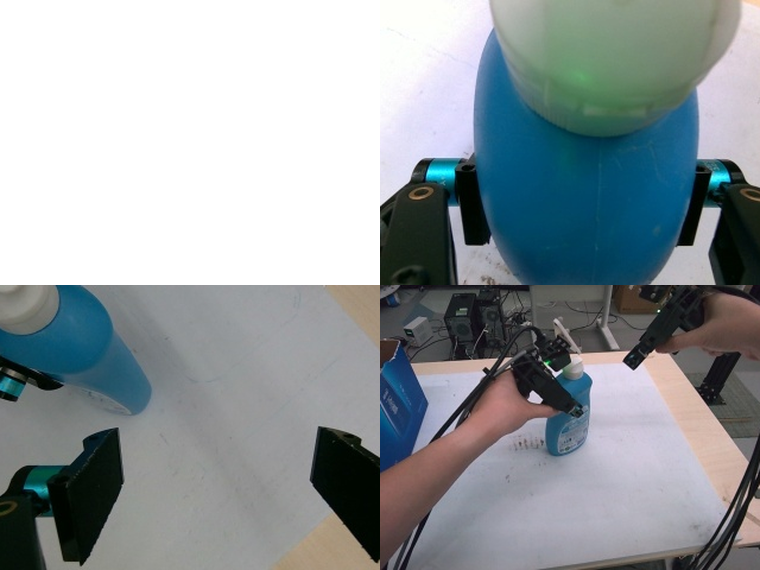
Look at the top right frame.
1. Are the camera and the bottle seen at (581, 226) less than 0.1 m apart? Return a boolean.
True
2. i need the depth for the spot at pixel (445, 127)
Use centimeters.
21.8 cm.
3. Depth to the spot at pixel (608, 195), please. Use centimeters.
6.7 cm.
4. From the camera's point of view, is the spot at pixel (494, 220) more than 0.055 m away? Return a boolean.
True
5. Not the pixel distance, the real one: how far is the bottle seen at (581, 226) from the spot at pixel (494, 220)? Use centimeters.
2.5 cm.
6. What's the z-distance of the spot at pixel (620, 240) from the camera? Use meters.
0.069 m.
